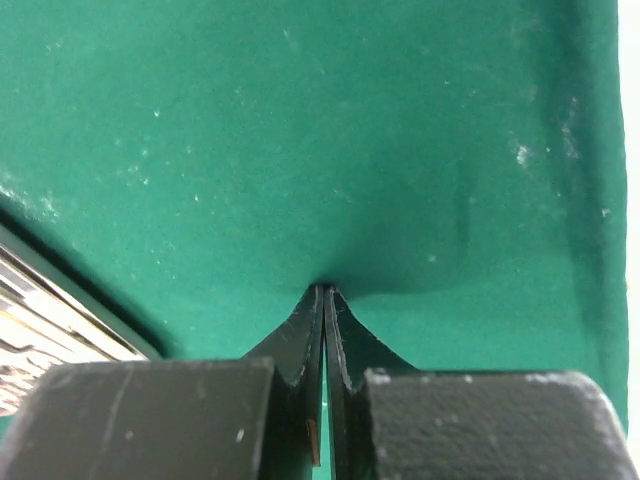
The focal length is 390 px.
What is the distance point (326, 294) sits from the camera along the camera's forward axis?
13.1 centimetres

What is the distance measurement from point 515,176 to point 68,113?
12.3 cm

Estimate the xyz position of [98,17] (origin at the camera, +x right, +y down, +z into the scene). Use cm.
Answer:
(-5.3, -5.3, 9.0)

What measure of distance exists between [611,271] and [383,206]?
0.072 m

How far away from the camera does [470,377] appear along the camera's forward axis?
3.3 centimetres

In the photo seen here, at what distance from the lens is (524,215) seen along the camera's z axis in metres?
0.110

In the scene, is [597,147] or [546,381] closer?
[546,381]

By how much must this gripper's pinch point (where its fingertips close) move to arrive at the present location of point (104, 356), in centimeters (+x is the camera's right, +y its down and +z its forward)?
(-10.5, 3.5, 3.6)

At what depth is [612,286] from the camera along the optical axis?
12.1cm

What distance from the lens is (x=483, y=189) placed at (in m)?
0.107

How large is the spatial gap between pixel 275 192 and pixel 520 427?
0.097 metres

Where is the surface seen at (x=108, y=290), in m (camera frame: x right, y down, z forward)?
(-0.091, 0.018, 0.162)

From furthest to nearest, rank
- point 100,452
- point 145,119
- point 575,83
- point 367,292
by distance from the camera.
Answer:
point 367,292
point 145,119
point 575,83
point 100,452

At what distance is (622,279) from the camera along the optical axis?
11.9 cm

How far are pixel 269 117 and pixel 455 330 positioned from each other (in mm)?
102

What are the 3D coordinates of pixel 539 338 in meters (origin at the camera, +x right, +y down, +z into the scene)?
(0.078, 0.034, 0.143)

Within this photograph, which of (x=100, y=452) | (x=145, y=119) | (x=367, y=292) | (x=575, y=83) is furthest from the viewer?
(x=367, y=292)

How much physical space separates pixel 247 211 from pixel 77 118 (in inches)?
2.10

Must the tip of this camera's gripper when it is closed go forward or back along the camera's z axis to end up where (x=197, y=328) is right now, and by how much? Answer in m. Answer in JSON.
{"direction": "forward", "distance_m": 0.022}

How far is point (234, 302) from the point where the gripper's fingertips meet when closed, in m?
0.036

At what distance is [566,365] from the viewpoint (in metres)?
0.150

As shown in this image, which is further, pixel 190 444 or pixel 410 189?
pixel 410 189

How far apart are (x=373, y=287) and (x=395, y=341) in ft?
0.107

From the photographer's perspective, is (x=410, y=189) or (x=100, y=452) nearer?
(x=100, y=452)

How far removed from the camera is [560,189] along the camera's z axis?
10.3cm

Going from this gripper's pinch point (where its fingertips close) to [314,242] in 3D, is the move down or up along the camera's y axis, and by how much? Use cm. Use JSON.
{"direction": "up", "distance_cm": 1.9}

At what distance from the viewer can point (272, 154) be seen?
0.108 metres
